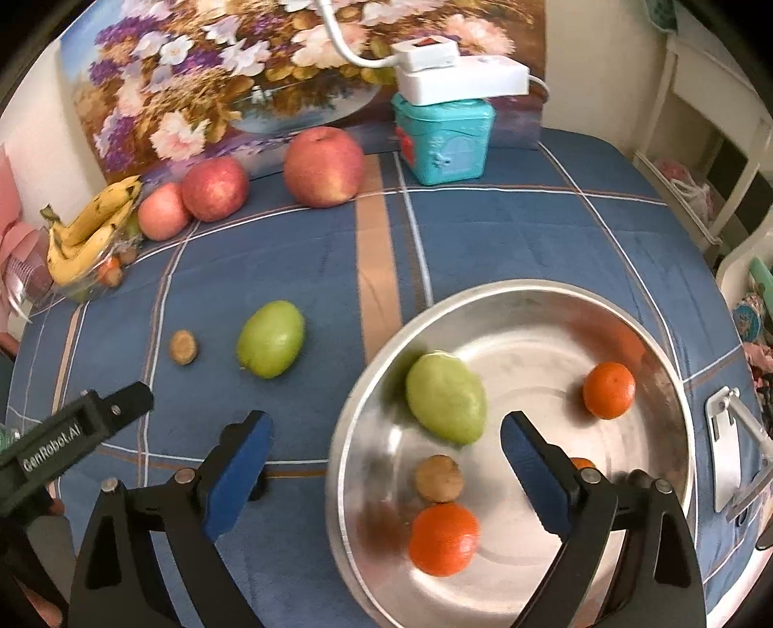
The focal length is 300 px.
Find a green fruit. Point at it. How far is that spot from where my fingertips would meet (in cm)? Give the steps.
Where the fingertips would meet: pixel (387, 414), depth ≈ 12.9 cm
Green fruit: pixel (444, 393), depth ≈ 13.7 cm
Forward = object depth - fingertip depth = 13.7 - 12.9 = 0.8 cm
Right of the fingertips ≈ 2.7 cm
Down from the fingertips ≈ -0.7 cm
Distance = √(forward² + right² + down²) = √(0.8² + 2.7² + (-0.7)²) = 2.9 cm
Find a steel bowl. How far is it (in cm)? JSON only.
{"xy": [532, 338], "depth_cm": 17.2}
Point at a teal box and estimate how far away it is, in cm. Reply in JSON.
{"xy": [444, 140], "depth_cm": 20.9}
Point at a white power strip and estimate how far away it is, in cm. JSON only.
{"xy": [463, 86], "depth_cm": 17.1}
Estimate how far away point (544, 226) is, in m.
0.217
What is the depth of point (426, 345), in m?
0.159
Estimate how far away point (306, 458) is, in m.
0.159
